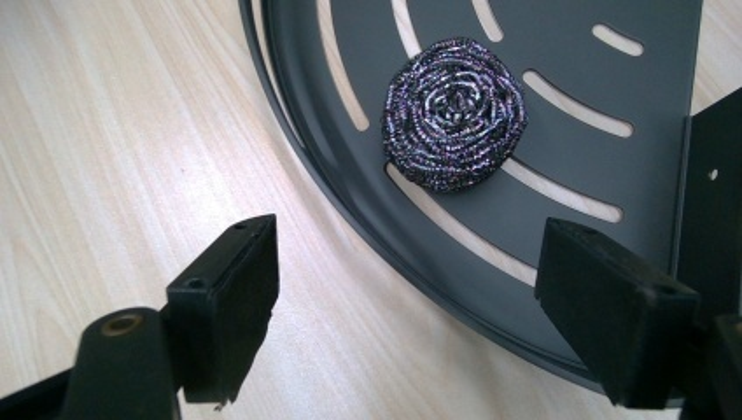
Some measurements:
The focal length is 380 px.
Teleop here, how wide is the scourer so I can set the jaws? Tell me briefly. -> About 0.057 m, judging by the image.
Depth of the scourer from the viewer? Tell me briefly. -> Roughly 0.146 m.
Find the depth of the tray. Tell me briefly. -> I'd say 0.179 m.
How far off is the scourer @ (x=455, y=112) from the tray @ (x=604, y=97)? Tell me briefly. -> Roughly 0.086 m in a straight line.
